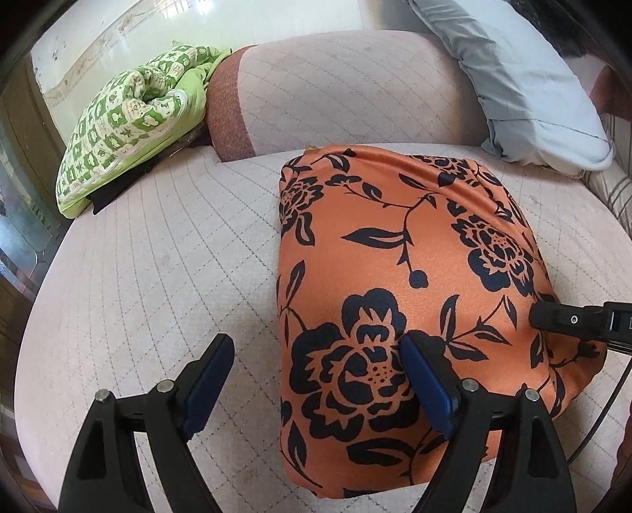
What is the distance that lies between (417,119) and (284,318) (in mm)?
386

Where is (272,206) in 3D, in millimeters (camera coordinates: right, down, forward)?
(-46, -73, 266)

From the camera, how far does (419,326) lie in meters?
0.117

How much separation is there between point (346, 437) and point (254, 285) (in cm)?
14.0

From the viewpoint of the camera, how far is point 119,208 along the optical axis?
35.1 cm

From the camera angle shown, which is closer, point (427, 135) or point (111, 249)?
point (111, 249)

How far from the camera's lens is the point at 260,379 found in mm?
148

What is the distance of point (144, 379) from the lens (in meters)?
0.152

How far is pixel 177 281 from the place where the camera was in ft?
0.704

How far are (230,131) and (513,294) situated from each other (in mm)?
455

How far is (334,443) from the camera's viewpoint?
9.2cm

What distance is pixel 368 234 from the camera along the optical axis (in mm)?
146

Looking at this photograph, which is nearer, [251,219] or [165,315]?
[165,315]

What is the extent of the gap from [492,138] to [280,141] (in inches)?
14.11

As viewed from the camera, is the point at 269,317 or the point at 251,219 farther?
the point at 251,219

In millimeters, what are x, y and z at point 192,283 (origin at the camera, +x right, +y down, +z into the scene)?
(-114, 13, 210)

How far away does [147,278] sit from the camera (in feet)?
0.739
